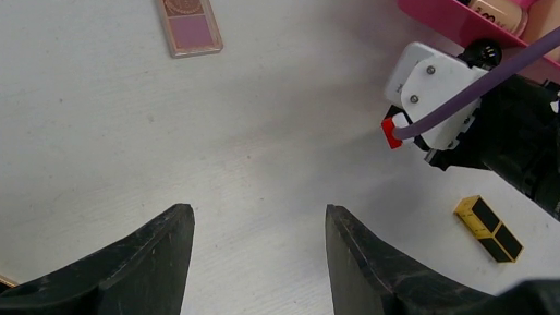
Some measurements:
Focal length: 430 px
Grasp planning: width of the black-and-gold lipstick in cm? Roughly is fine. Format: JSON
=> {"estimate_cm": 3}
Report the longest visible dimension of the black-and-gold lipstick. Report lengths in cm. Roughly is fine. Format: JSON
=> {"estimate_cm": 8}
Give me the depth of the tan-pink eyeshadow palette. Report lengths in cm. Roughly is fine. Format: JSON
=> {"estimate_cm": 39}
